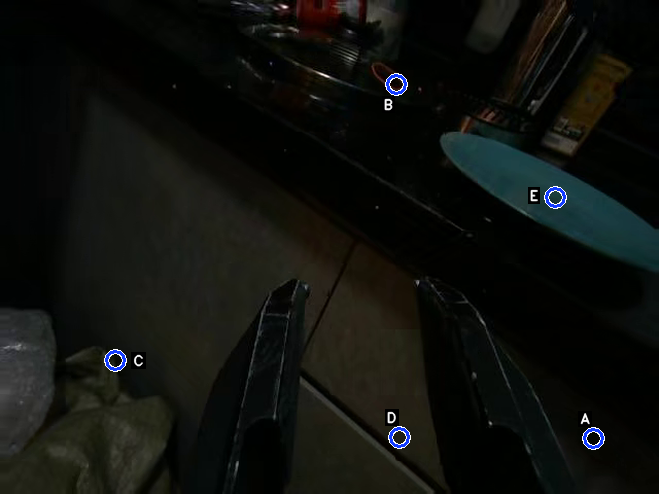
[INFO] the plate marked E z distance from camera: 36.9 cm.
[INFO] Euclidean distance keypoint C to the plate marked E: 61.6 cm.
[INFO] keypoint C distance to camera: 62.2 cm.
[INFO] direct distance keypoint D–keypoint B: 39.0 cm.
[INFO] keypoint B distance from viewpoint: 50.5 cm.
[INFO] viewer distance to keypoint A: 29.2 cm.
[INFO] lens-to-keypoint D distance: 38.5 cm.
